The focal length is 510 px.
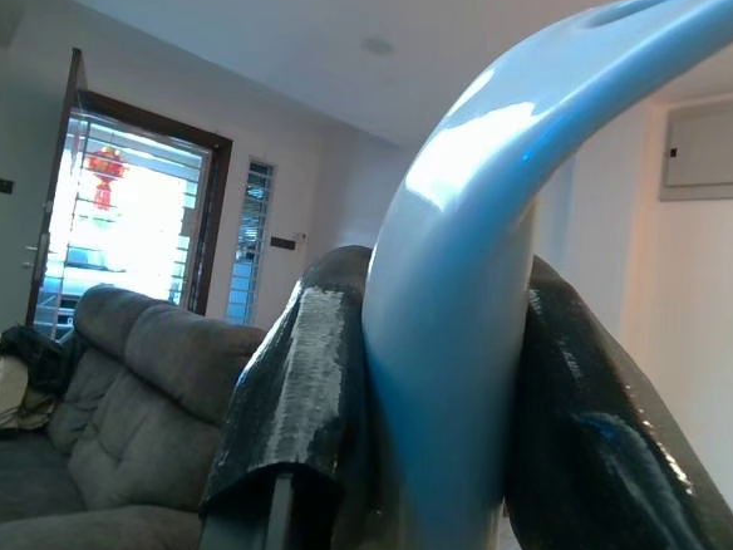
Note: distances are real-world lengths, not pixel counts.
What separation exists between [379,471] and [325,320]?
0.020m

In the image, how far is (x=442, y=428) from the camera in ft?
0.202

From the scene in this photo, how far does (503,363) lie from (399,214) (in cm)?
2.3

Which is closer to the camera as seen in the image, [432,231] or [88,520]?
[432,231]

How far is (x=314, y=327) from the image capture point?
0.218ft

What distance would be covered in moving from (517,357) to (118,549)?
3.309 feet

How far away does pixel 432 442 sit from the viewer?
62 mm

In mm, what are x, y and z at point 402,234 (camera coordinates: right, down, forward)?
(4, -5, 65)

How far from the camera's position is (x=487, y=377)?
0.062 metres

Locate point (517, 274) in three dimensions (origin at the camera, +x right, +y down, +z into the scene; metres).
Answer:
(0.018, 0.000, 0.061)

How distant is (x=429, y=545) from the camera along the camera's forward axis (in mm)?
68

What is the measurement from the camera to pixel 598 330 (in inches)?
2.60

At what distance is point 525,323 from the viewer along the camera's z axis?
0.218 ft

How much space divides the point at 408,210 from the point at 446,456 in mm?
31

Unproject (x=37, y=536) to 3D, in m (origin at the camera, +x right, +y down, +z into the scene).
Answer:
(-0.554, 0.439, 0.854)

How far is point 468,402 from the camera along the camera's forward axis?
6.1 centimetres

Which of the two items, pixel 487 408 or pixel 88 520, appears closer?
pixel 487 408

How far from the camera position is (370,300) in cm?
6.4
